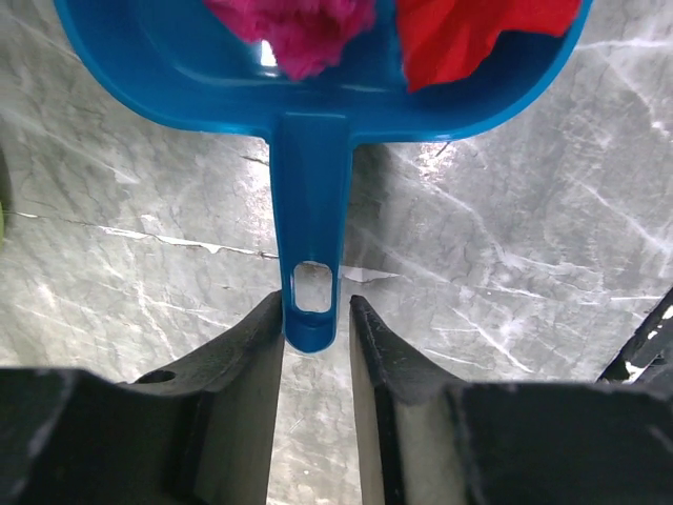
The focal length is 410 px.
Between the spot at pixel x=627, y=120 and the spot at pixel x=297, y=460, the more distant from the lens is the spot at pixel x=297, y=460.
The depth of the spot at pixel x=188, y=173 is 5.4 inches.
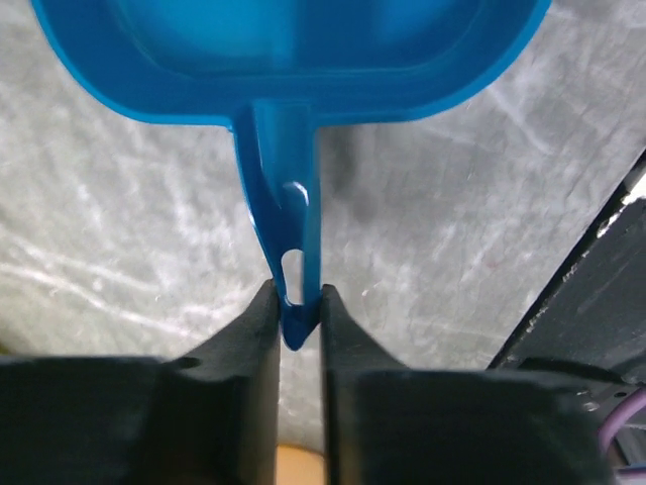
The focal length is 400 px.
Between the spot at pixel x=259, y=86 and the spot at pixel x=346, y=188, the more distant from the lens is the spot at pixel x=346, y=188.
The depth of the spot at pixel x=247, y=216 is 6.6 inches.
